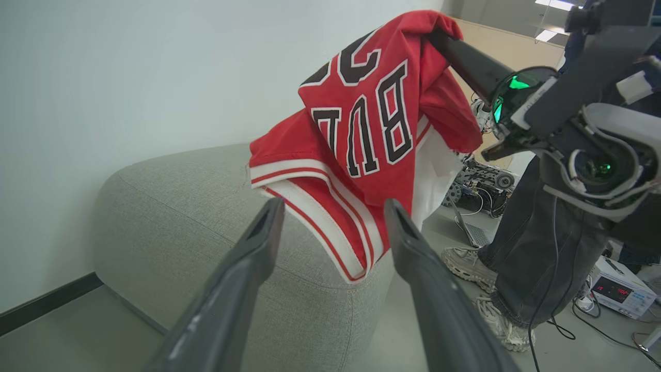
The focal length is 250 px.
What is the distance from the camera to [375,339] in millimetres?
681

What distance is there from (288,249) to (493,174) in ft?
5.798

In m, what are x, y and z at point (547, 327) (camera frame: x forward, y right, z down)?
(0.858, 0.757, 0.459)

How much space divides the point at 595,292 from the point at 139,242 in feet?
5.467

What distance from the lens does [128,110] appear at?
474mm

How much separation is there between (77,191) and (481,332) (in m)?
0.657

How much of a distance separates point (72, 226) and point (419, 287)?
0.666 m

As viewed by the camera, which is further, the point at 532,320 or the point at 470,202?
the point at 470,202

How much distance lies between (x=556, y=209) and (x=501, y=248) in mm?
292

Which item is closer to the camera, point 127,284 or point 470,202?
point 127,284

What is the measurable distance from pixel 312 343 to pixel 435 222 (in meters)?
1.201

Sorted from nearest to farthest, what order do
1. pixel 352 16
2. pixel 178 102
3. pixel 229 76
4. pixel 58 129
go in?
pixel 58 129 < pixel 178 102 < pixel 229 76 < pixel 352 16

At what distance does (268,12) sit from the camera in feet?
2.120

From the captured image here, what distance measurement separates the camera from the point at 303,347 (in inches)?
13.28

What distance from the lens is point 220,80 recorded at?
2.067ft

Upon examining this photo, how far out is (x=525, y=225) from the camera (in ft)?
2.475

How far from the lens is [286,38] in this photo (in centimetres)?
74.6

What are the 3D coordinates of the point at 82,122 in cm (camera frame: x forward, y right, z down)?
(41.4, -44.2, -13.4)

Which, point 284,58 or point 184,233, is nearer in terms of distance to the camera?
point 184,233

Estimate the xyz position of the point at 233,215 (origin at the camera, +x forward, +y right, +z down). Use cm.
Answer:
(39.7, -16.0, 2.7)

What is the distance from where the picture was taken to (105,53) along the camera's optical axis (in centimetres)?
39.9

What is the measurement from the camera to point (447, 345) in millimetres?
67

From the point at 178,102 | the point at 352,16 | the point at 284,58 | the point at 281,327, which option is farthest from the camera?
the point at 352,16
